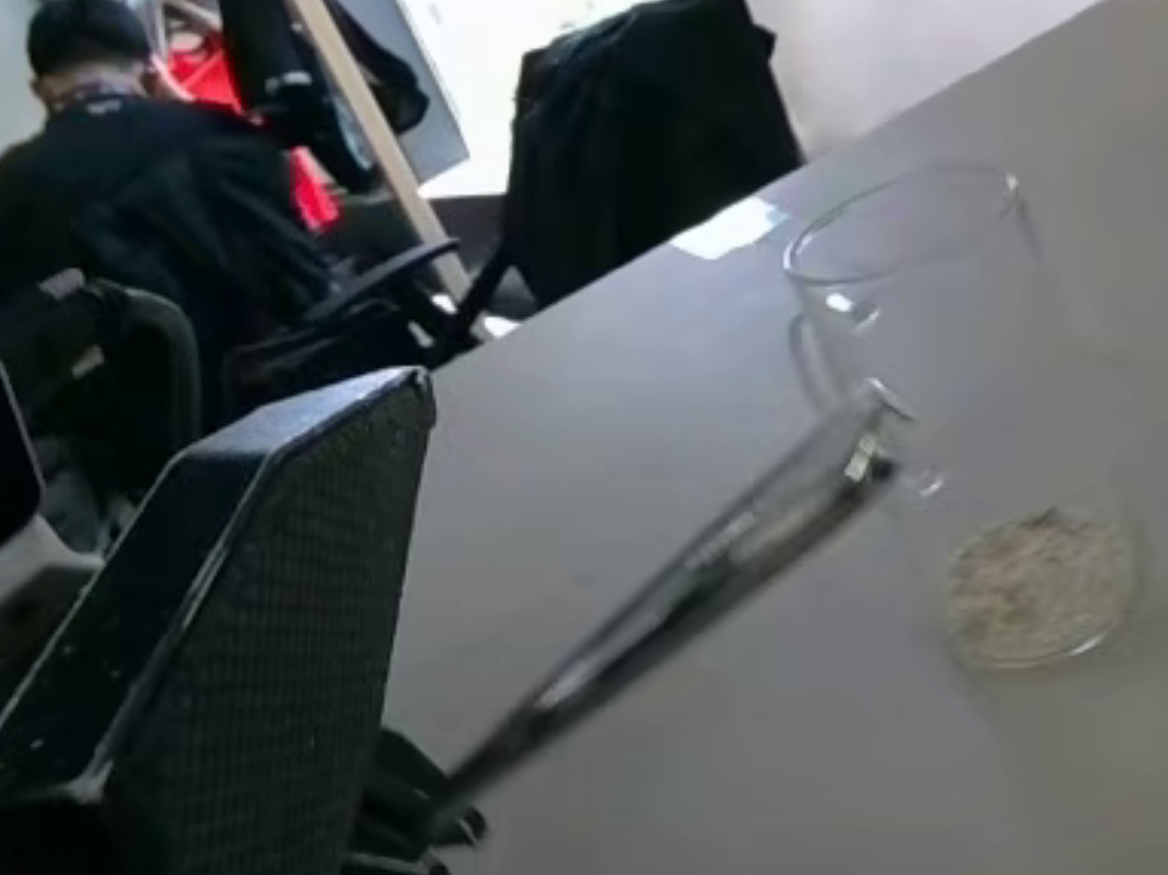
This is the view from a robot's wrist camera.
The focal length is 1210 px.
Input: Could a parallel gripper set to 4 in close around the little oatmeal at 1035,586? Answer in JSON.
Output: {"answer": true}
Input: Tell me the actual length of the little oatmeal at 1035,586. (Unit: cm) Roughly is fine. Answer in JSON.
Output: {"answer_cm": 6}
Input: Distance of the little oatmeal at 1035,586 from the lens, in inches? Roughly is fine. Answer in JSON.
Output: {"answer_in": 14}
